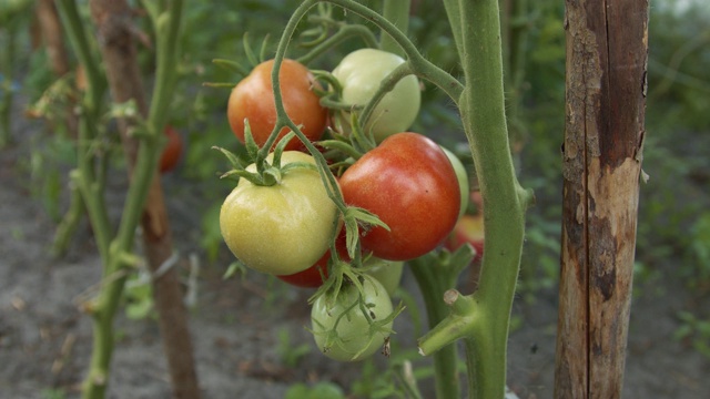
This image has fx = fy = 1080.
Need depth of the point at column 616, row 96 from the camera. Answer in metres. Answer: 0.586 metres
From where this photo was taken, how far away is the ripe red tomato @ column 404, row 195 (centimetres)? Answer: 58.5 centimetres
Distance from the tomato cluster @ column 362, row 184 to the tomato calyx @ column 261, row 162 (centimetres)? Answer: 6.1 centimetres
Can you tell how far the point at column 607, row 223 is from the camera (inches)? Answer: 23.8 inches
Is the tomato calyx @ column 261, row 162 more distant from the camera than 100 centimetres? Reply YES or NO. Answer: NO
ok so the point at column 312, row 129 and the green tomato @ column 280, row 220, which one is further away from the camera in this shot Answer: the point at column 312, row 129
